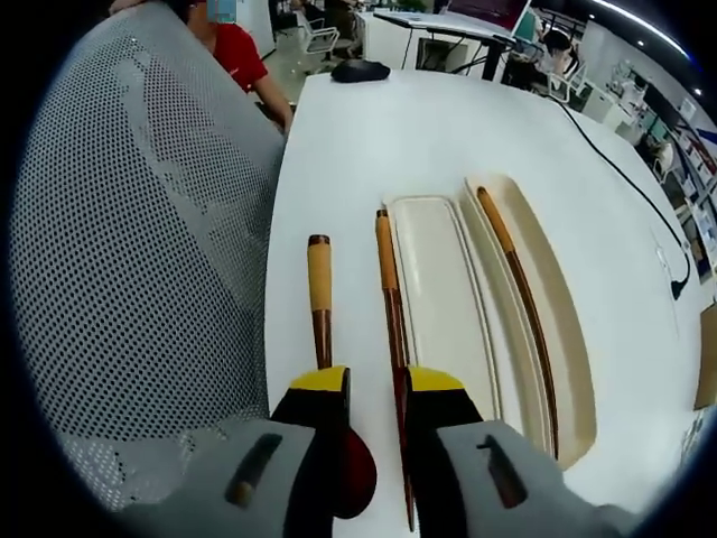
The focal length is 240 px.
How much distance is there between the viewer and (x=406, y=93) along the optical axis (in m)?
0.293

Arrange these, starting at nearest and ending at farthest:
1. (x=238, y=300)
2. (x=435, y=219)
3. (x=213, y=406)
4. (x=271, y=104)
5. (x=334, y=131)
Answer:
(x=213, y=406)
(x=238, y=300)
(x=435, y=219)
(x=334, y=131)
(x=271, y=104)

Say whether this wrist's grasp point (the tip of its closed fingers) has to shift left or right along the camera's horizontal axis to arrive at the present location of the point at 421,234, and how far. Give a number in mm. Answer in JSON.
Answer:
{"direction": "right", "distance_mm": 27}

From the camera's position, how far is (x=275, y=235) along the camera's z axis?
17.4 cm

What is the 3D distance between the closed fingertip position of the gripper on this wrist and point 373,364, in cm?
1.2

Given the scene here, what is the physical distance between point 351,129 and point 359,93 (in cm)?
11.6

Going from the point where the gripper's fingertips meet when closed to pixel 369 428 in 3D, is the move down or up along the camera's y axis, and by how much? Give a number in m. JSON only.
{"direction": "down", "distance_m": 0.041}

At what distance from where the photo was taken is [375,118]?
0.252 m

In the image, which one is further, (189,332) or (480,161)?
(480,161)

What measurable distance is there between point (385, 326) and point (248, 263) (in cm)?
12.0

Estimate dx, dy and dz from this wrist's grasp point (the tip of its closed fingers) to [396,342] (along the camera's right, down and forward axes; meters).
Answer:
(0.004, -0.008, 0.009)

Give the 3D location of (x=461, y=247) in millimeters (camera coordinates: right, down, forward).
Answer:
(68, -12, 168)

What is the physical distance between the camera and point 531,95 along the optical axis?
365 millimetres

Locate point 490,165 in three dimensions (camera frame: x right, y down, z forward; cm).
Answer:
(12.7, -10.4, 21.4)

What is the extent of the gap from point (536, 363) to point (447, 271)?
91 millimetres

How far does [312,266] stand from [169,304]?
0.324 ft

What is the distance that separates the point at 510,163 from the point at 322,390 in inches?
10.94

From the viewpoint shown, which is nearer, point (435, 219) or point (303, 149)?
point (435, 219)

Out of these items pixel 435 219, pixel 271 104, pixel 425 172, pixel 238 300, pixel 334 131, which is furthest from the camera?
pixel 271 104

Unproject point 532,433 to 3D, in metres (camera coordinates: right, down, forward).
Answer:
(0.111, 0.116, 0.101)

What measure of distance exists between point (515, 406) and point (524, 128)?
0.370 m

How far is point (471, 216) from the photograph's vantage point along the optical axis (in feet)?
0.581

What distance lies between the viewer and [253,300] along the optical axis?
0.563 feet

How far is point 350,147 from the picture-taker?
223 millimetres

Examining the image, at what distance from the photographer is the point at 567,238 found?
17.4 cm

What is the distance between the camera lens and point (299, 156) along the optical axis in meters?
0.219
